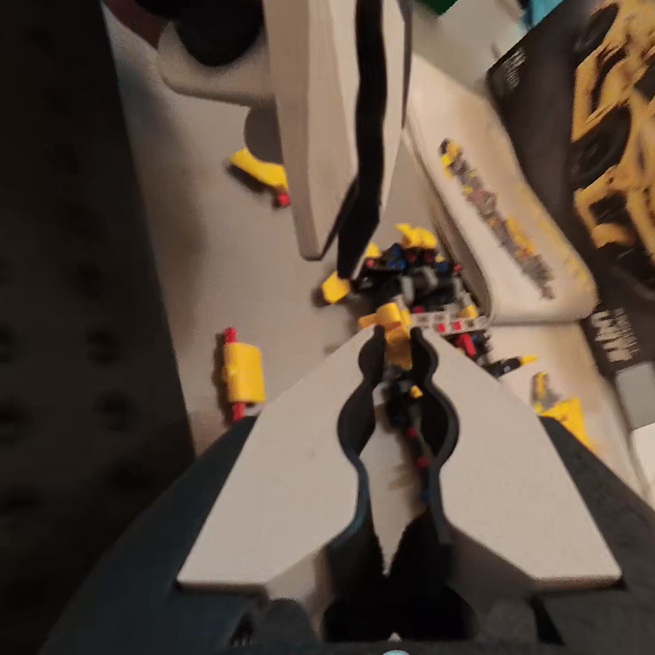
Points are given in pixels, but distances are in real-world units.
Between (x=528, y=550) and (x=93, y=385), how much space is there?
0.404 ft

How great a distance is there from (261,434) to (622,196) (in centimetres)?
46.4

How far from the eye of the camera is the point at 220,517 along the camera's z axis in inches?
2.92

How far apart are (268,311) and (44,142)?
92 mm

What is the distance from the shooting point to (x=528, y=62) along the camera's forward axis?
490 mm

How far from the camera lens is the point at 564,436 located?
8.0 cm

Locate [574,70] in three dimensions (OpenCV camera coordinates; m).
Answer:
(0.261, -0.261, 0.450)

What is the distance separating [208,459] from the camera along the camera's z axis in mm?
88

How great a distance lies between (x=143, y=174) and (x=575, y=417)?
0.23 m

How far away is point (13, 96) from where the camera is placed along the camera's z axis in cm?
16.3

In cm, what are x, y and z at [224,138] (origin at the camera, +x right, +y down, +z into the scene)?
(-4.6, -8.9, 24.1)

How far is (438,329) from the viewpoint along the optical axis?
23.5 centimetres

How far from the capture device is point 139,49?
23.4cm

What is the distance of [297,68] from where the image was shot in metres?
0.12
